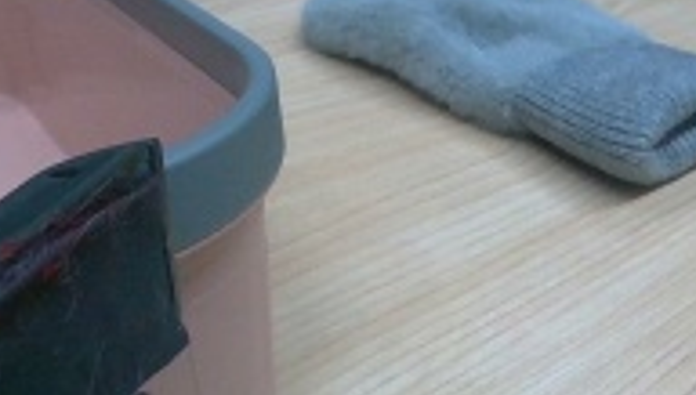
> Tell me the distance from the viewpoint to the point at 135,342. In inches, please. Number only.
3.4
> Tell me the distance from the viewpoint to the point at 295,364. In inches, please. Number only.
8.3
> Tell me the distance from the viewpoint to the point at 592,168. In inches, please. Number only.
11.2
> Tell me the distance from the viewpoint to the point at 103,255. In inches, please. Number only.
3.2
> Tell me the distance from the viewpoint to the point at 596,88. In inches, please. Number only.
10.6
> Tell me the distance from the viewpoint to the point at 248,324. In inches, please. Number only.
6.2
